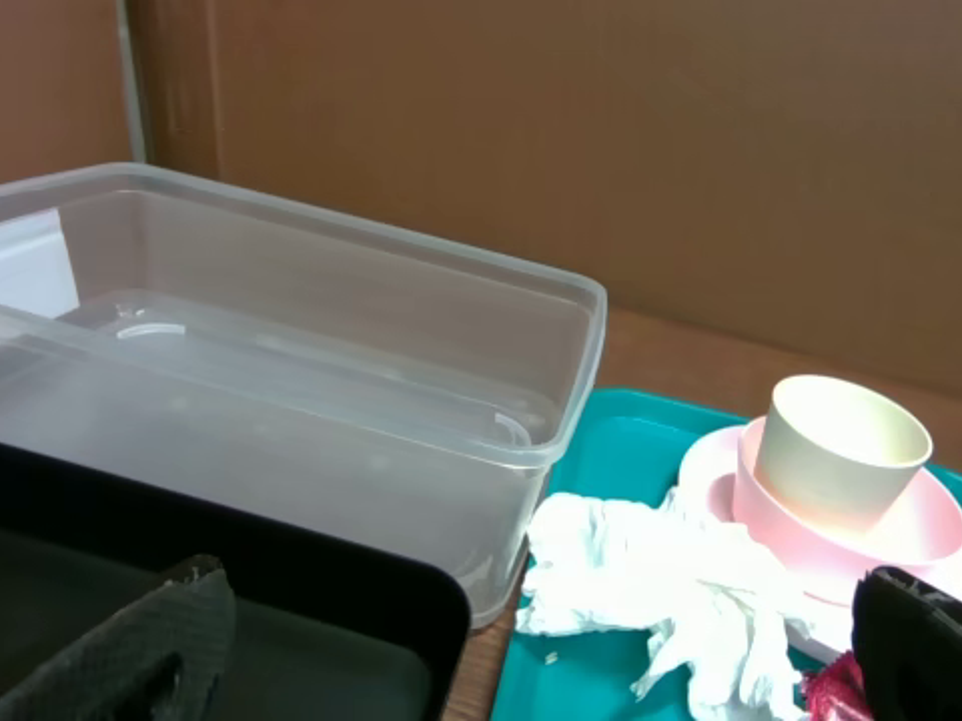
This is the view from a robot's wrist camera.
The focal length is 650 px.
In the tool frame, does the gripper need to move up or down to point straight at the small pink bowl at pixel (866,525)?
down
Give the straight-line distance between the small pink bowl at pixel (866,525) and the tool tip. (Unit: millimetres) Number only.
268
